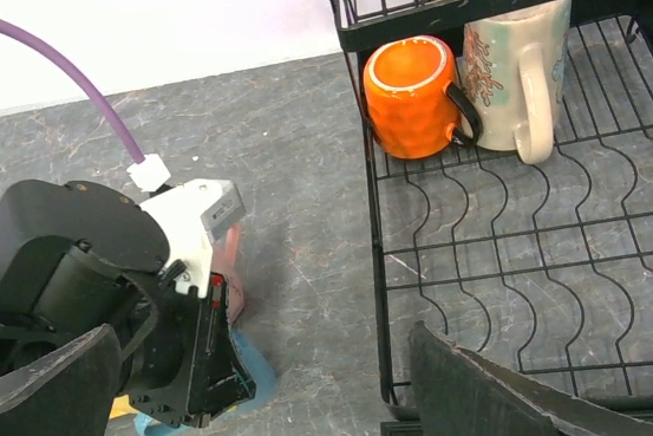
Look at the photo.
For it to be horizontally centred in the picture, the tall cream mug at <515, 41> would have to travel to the left.
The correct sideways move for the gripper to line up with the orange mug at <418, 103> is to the right.
